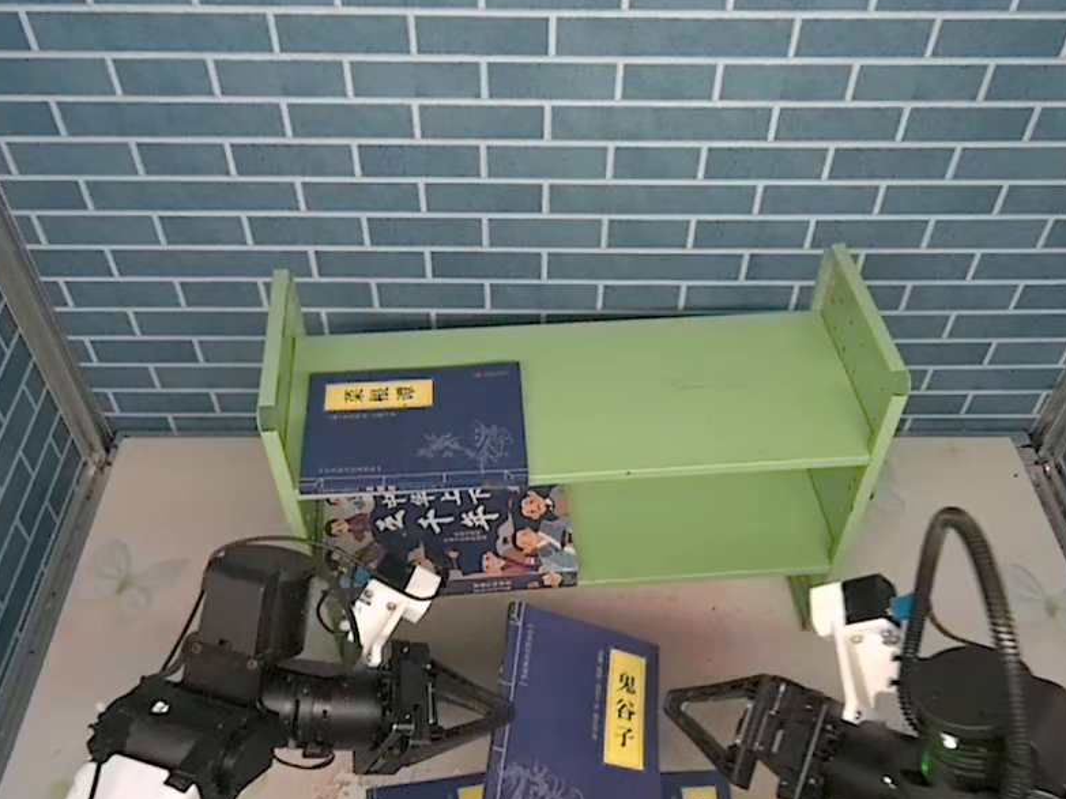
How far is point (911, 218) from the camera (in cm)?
105.0
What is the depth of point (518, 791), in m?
0.695
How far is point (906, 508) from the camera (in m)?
1.192
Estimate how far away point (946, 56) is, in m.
0.925
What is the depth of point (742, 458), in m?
0.839
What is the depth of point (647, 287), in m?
1.134
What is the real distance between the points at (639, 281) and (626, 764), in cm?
59.4
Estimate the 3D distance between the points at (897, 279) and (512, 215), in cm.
43.2
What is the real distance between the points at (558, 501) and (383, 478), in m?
0.236
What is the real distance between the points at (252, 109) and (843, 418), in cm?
62.4
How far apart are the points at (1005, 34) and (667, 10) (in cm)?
31.0
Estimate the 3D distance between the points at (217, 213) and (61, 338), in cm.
27.0
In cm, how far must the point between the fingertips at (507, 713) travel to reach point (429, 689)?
6.9
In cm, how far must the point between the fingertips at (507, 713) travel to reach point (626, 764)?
9.9
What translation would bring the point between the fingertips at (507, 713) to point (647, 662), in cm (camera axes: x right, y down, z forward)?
10.8, -2.8, 7.0
